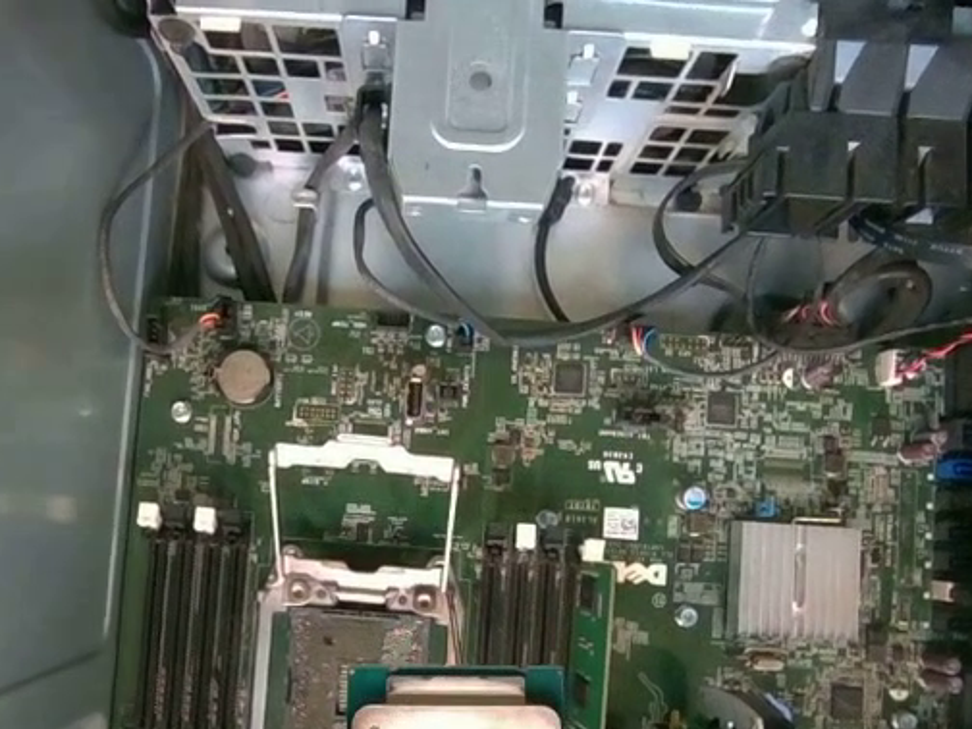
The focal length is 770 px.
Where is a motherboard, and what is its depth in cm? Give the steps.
Position in the image: (371, 486)
Endpoints: (123, 567), (941, 619)
Size in the image = √((941 − 123)² + (619 − 567)²) = 820 px
Real size ≈ 30.5 cm
Distance from the camera = focal length × real size ÷ size in the image = 770 × 30.5 ÷ 820 = 28.6 cm
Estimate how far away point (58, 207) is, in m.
0.226
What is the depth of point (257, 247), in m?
0.304
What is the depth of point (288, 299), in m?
0.304
